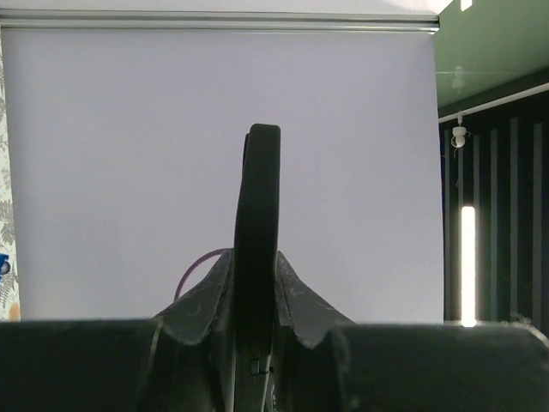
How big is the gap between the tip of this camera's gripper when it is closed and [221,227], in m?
0.678

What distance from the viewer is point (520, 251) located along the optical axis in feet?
6.917

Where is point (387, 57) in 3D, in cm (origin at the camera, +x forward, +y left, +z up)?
(85.8, -25.9, 34.3)

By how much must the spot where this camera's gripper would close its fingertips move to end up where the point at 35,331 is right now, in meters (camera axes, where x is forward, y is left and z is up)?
(-0.116, 0.014, 0.009)

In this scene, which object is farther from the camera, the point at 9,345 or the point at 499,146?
the point at 499,146

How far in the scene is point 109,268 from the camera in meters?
0.784

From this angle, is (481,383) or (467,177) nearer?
(481,383)

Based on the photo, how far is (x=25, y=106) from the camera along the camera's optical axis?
2.452 ft

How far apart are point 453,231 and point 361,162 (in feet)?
6.832

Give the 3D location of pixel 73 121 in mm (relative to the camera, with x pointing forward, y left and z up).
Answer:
(764, 427, 179)

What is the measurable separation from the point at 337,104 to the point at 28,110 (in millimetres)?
665

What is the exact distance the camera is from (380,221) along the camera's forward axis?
2.828 ft

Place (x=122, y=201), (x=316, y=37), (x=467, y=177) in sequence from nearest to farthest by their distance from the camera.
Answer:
(x=122, y=201) < (x=316, y=37) < (x=467, y=177)

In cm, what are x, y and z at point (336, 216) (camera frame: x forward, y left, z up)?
(84.9, -14.1, -2.5)

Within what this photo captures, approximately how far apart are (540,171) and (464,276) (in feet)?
2.973

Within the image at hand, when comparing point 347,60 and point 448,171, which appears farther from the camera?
point 448,171

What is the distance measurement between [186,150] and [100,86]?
0.737 feet

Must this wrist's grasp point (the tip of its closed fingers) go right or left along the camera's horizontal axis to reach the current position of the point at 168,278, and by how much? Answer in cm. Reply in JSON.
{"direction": "left", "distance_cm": 22.6}

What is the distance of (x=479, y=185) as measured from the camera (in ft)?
7.923

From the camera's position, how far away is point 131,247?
0.790 meters

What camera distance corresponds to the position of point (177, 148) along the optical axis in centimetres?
79.9

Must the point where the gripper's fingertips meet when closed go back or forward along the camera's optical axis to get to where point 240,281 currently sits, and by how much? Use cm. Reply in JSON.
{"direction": "back", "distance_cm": 4.1}

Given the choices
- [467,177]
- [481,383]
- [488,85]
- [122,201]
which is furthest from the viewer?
[467,177]

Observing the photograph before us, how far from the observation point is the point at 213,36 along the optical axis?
0.803m

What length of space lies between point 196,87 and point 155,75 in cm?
8.9

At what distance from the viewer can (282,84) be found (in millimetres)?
827

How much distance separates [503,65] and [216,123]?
5.036 ft
